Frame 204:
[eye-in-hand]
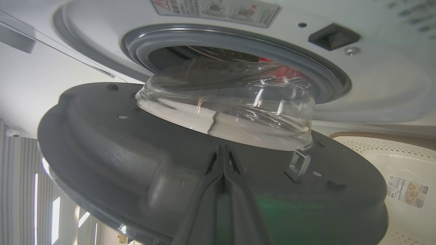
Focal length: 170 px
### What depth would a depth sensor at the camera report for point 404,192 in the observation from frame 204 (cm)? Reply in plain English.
Relative to the camera, point 404,192 in the observation from frame 204 sits at a depth of 38.5 centimeters.

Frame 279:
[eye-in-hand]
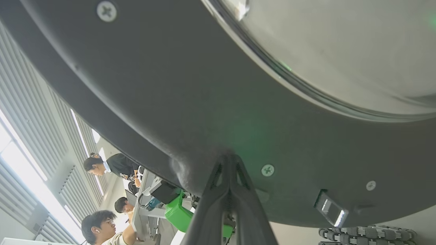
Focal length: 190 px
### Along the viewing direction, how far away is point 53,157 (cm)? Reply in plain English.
Measured from the camera, point 53,157 is 260.5 centimeters away.

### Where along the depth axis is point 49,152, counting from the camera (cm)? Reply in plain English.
Point 49,152 lies at roughly 254.8 centimeters from the camera.

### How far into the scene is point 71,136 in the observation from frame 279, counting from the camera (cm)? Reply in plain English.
The camera is separated from point 71,136 in the observation from frame 279 by 285.9 centimeters.

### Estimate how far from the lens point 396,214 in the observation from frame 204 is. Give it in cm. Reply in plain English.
The distance from the camera to point 396,214 in the observation from frame 204 is 38.1 centimeters.

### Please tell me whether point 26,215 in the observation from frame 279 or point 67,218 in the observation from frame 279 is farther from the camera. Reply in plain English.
Of point 26,215 in the observation from frame 279 and point 67,218 in the observation from frame 279, the more remote from the camera is point 67,218 in the observation from frame 279.

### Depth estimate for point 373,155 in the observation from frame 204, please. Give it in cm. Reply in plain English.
The camera's distance to point 373,155 in the observation from frame 204 comes out to 38.2 centimeters.

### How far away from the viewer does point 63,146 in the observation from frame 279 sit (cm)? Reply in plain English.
Point 63,146 in the observation from frame 279 has a depth from the camera of 275.1 centimeters.

